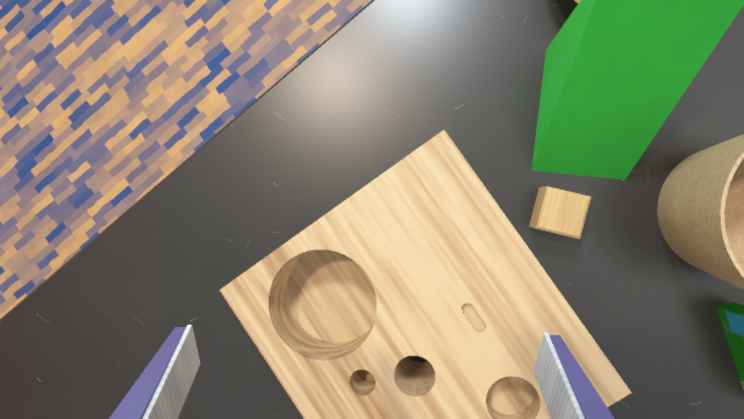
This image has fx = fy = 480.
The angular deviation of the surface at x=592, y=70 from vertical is 33 deg.
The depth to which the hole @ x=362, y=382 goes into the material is 1.9 cm.
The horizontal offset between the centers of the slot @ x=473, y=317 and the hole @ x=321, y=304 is 7.1 cm.
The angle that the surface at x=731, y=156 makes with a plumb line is 5 deg.
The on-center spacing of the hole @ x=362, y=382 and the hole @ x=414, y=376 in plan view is 2.5 cm.
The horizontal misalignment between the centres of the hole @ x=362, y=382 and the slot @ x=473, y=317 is 6.0 cm.
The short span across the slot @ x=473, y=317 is 0.6 cm.
